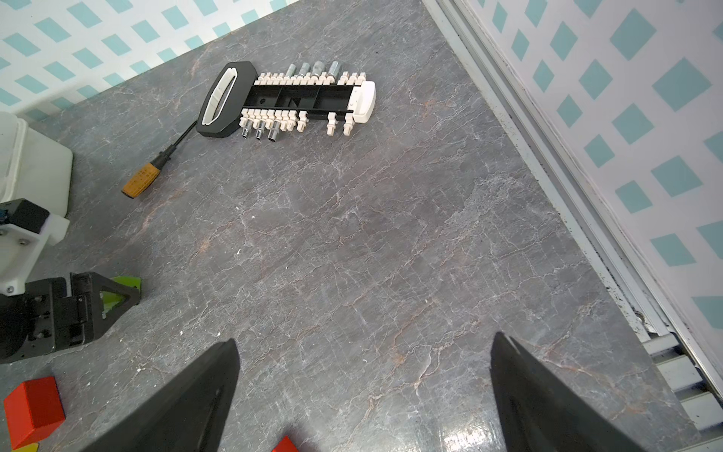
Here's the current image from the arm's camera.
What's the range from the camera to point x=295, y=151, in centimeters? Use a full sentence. The z-distance from the camera to point x=295, y=151 is 37.1 cm.
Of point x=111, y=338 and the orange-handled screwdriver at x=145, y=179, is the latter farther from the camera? yes
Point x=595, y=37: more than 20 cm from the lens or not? yes
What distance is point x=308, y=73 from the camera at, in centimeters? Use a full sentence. Point x=308, y=73 appears at a camera distance of 37.1 cm.
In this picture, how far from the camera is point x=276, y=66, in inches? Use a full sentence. From the lens, point x=276, y=66 is about 17.0 in away.
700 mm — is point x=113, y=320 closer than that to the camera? yes
